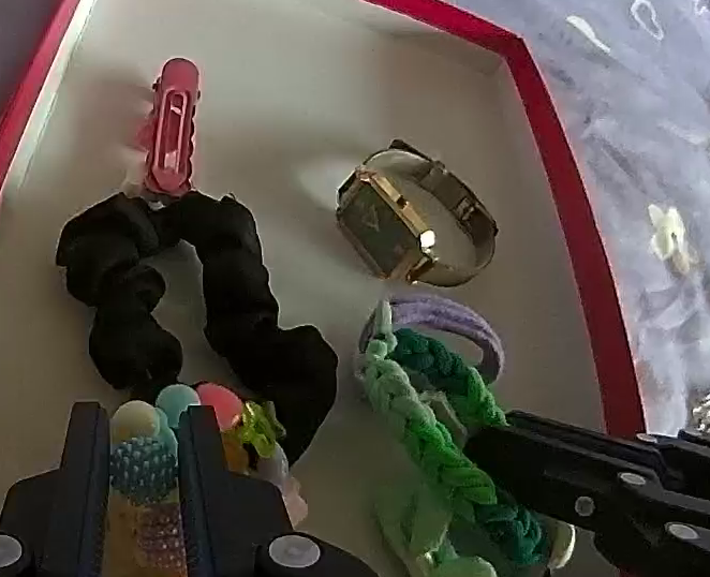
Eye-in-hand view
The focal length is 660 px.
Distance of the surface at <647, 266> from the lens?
Around 310 mm.
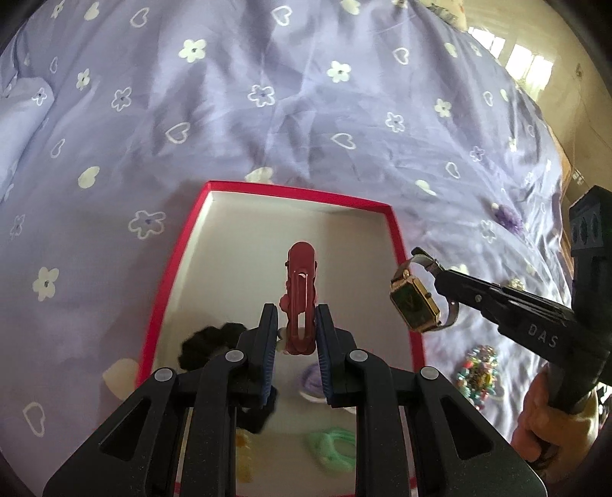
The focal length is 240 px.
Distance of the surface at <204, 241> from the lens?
Around 220 mm.
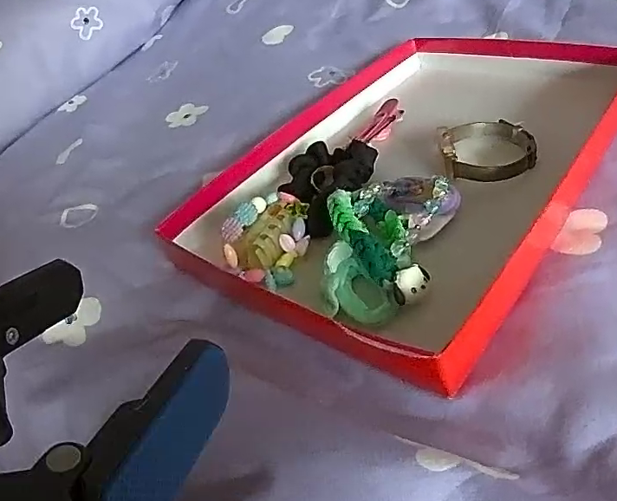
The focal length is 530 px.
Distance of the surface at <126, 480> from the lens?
Around 75 mm.
